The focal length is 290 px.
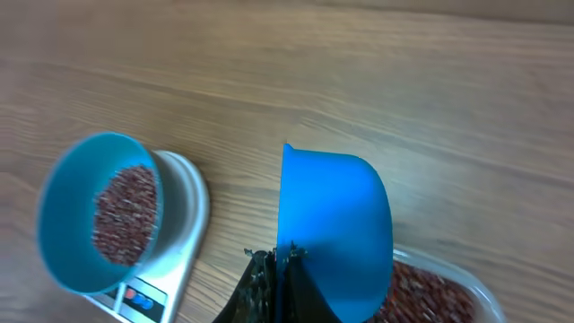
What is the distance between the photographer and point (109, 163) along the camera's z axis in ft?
1.200

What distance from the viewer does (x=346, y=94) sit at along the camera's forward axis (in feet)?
1.189

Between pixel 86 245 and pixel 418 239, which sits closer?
pixel 418 239

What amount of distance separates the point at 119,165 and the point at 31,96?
0.324 meters

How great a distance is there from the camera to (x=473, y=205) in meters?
0.298

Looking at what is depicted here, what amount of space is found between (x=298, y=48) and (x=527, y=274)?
35.7 centimetres

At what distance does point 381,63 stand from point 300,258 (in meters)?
0.329

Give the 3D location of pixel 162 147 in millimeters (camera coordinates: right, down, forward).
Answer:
(-178, -18, 423)

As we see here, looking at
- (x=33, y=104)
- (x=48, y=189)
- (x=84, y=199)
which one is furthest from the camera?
(x=33, y=104)

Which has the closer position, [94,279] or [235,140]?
[94,279]

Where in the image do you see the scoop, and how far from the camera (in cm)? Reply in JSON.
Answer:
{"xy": [336, 228], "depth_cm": 10.0}

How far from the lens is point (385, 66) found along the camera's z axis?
1.168ft

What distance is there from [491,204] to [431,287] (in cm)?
11.5

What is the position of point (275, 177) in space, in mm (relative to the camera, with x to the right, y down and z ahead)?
(-11, 21, 365)

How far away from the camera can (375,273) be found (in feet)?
0.336

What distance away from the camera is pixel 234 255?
14.12 inches

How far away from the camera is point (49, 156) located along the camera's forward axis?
0.484 m

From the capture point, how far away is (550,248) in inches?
10.76
